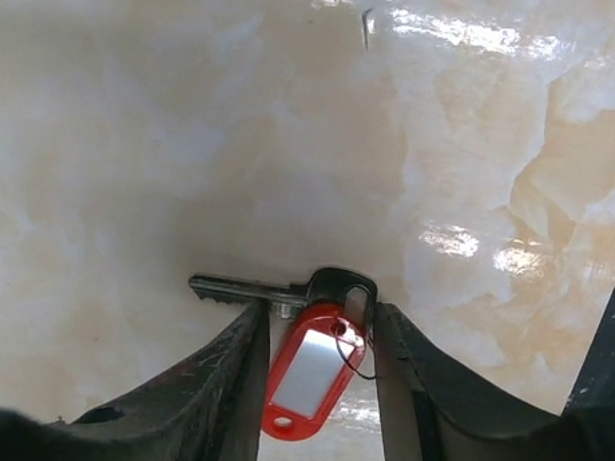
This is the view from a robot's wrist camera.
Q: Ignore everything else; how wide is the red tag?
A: 0.9 inches
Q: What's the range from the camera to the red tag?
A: 6.0 inches
